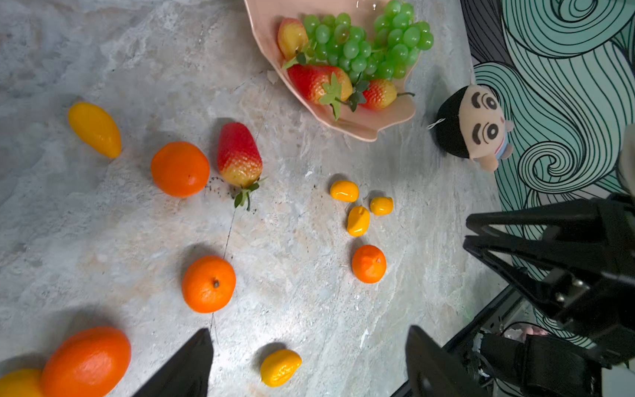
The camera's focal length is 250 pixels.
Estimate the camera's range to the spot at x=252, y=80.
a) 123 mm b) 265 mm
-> b)
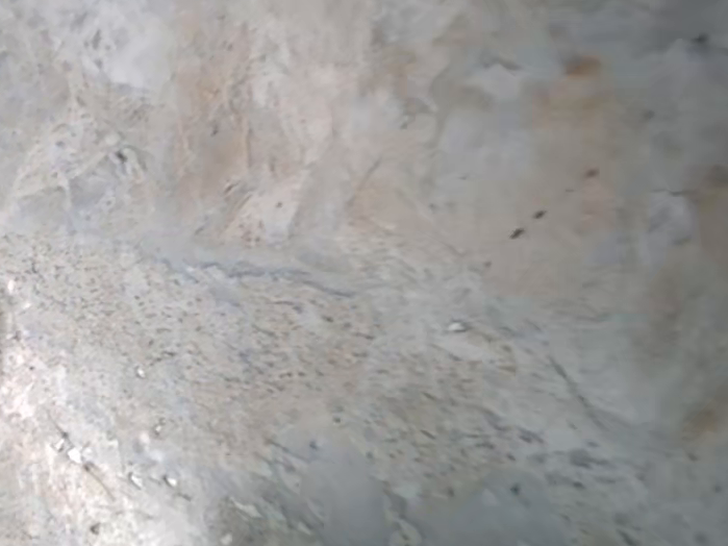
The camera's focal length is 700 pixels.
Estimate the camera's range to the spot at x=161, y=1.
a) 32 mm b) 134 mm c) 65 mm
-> b)
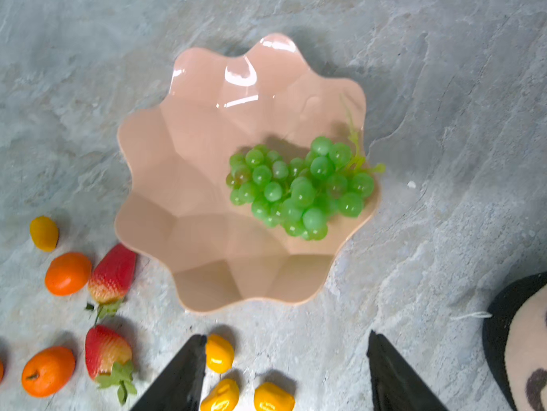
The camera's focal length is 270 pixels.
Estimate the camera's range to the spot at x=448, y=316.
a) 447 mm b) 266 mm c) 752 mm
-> b)
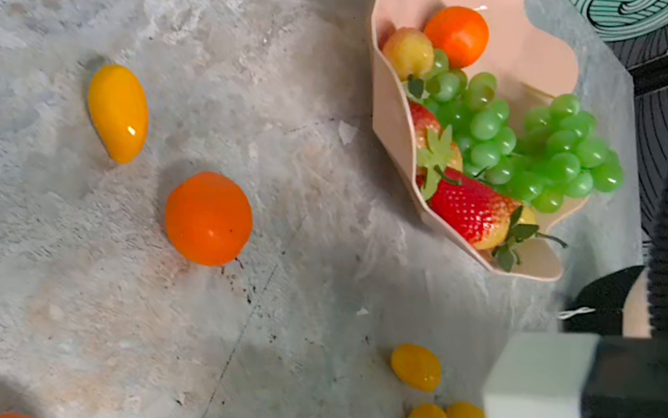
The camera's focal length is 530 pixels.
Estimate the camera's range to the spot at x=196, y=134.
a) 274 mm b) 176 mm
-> a)
